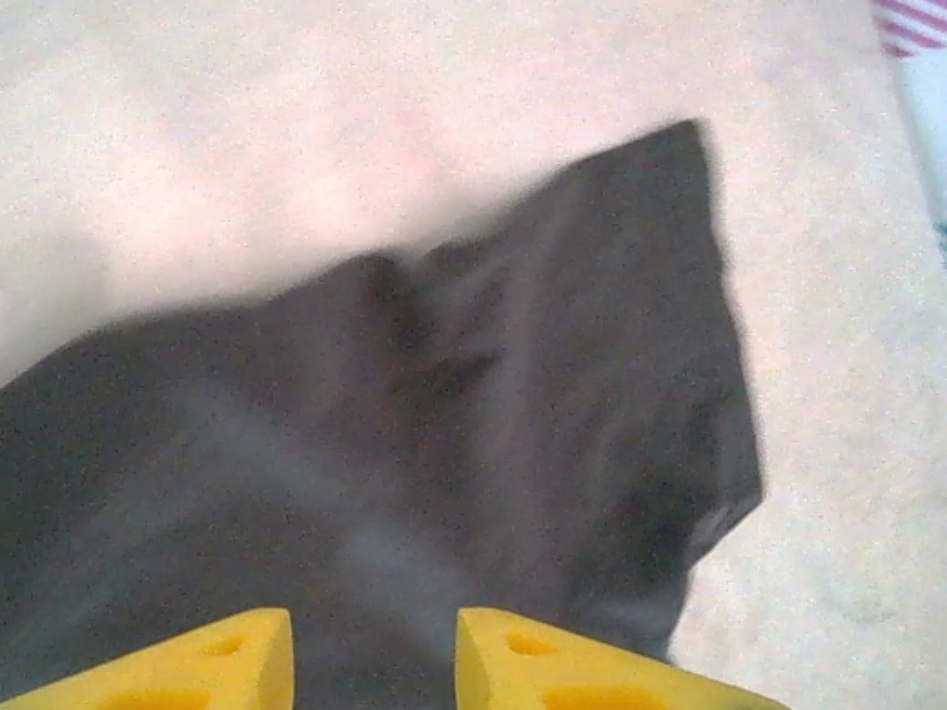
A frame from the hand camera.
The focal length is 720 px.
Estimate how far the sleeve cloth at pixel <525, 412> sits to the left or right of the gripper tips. right: 58 mm
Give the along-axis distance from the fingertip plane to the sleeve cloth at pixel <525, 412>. approx. 164 mm
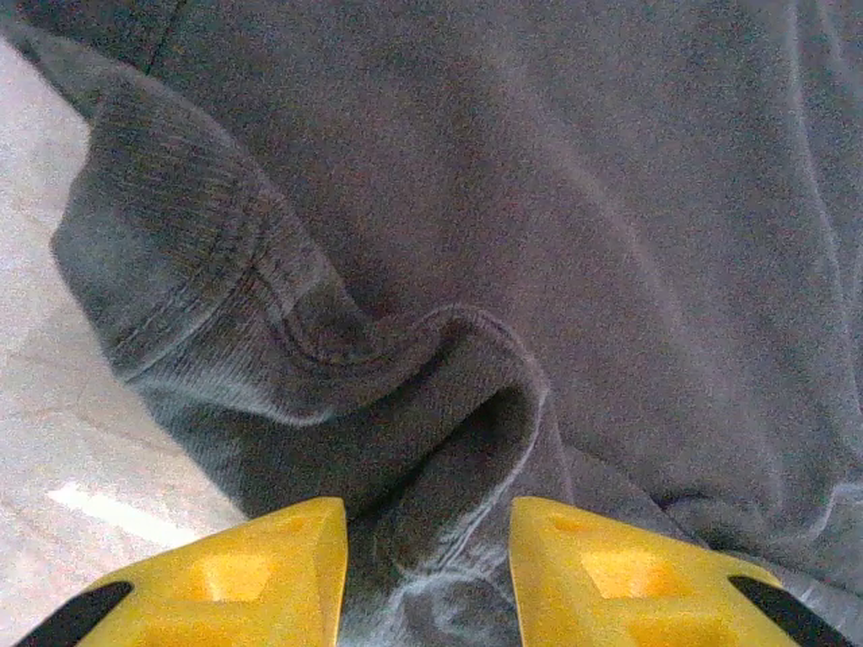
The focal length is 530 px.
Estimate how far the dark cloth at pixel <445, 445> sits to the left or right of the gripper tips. right: 4 mm
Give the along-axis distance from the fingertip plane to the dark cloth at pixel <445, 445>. approx. 24 mm
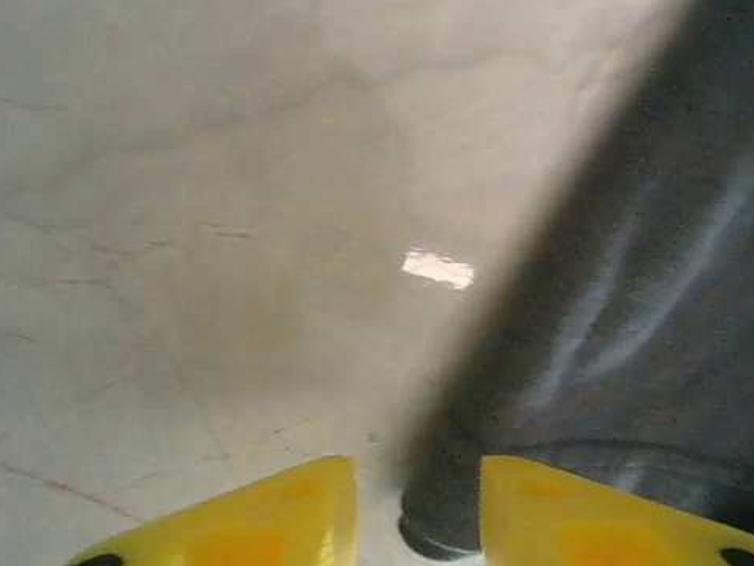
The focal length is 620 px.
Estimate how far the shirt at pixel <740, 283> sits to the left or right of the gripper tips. right: 68 mm
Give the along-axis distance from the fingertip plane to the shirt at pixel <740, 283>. approx. 46 mm
